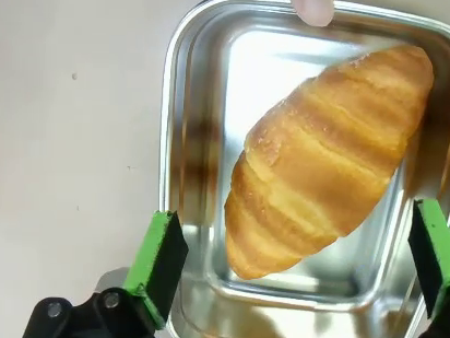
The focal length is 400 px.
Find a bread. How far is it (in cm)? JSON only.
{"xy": [317, 165], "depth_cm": 14.8}
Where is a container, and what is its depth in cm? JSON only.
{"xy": [345, 307], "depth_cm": 22.6}
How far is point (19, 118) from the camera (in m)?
0.211
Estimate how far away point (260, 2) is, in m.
0.138
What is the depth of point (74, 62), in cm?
20.0
